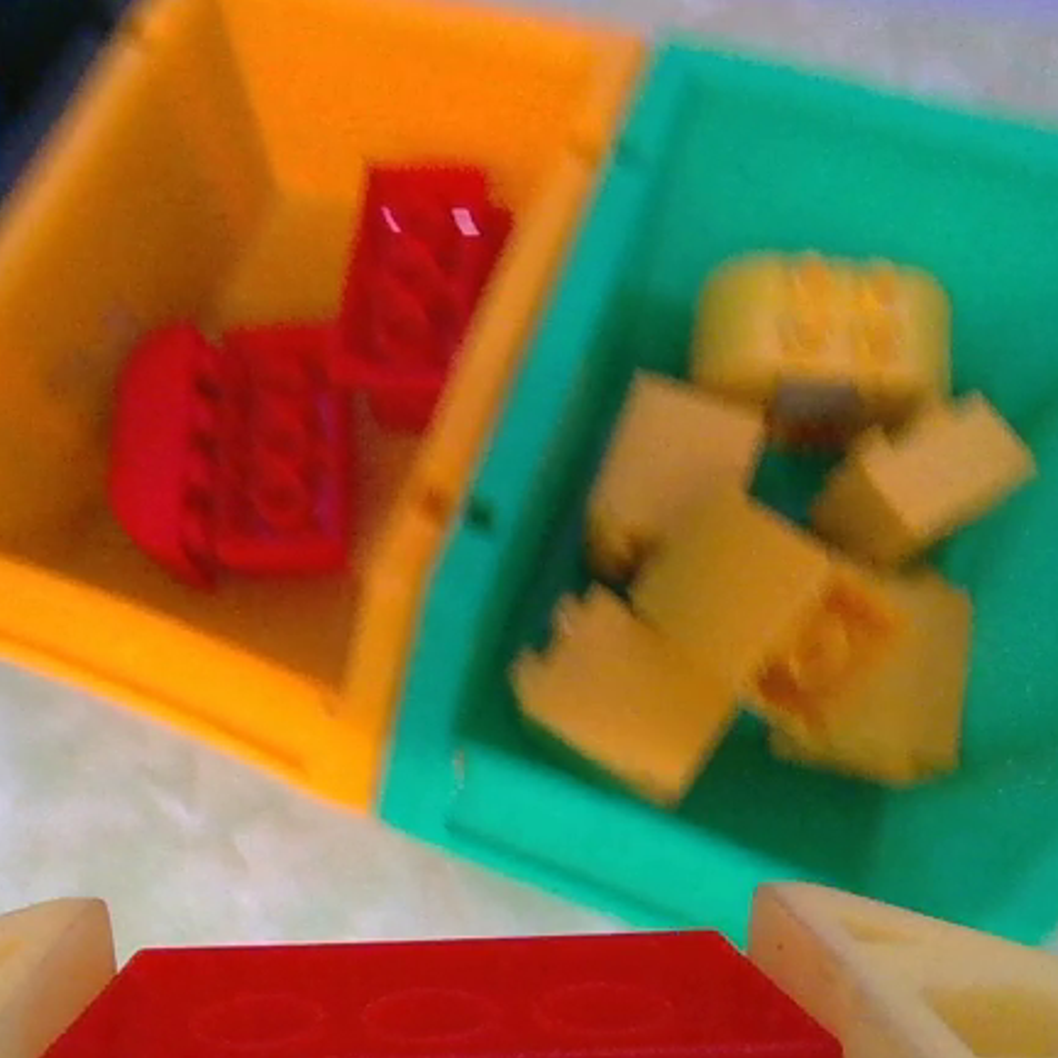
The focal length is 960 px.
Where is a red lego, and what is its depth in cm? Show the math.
Location: (609, 1042)
Edge pixels: (57, 1042), (834, 1042)
Span in pixels = 834 − 57 = 777 px
Actual span ≈ 6.0 cm
Distance from the camera = focal length × actual span / span in pixels = 960 × 6.0 / 777 = 7.4 cm
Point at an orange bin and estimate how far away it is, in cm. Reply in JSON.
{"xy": [191, 191], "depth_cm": 25.8}
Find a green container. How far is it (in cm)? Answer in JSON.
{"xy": [1054, 235], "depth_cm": 20.2}
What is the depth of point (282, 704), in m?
0.205
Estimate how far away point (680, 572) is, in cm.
20.1
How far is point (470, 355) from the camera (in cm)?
19.0
